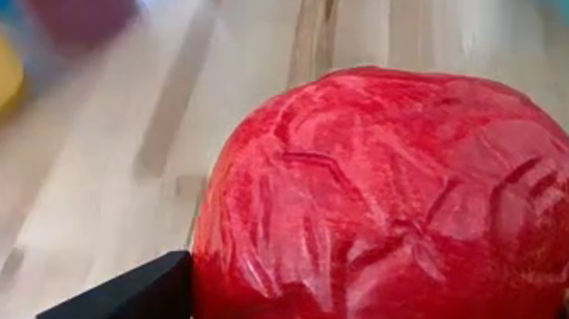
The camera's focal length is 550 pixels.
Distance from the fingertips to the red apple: 34 mm.
